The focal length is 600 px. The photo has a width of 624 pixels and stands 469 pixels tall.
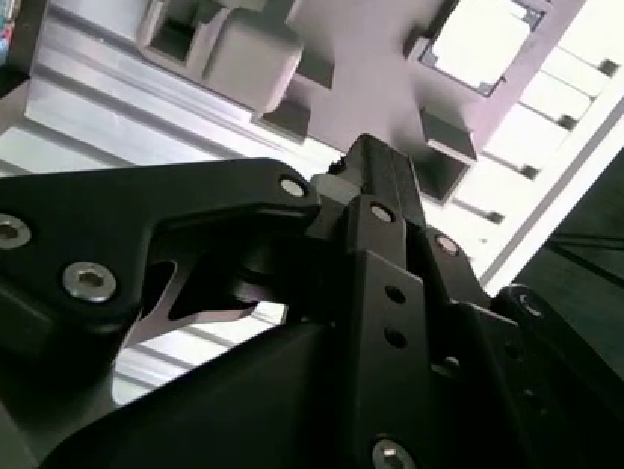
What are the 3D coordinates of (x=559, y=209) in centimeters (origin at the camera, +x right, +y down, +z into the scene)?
(16.7, -1.7, 39.8)

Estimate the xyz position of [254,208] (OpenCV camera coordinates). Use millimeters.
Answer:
(-10, -5, 106)

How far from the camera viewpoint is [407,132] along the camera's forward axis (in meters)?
0.368

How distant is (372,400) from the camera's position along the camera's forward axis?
7.4 cm

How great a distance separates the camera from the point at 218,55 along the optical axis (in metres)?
0.208

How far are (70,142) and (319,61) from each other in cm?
17.5

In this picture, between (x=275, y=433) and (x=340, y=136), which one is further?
(x=340, y=136)

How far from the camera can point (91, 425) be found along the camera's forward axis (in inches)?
2.56

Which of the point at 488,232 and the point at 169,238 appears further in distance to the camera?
the point at 488,232

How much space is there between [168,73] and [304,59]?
0.289ft

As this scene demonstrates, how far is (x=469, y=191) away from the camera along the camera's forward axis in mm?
395

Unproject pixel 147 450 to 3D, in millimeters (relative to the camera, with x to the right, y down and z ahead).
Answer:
(-17, 22, 63)

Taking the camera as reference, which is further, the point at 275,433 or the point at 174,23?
the point at 174,23

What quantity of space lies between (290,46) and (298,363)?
0.149m

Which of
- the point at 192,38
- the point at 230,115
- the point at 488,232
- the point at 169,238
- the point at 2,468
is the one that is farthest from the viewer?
the point at 488,232

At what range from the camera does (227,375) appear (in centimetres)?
7.7

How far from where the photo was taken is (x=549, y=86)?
13.82 inches

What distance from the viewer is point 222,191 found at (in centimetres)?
10.6

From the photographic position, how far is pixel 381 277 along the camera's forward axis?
99 mm

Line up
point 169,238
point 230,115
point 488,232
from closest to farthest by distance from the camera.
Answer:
point 169,238, point 230,115, point 488,232

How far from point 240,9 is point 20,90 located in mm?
199

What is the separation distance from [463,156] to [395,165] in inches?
7.35
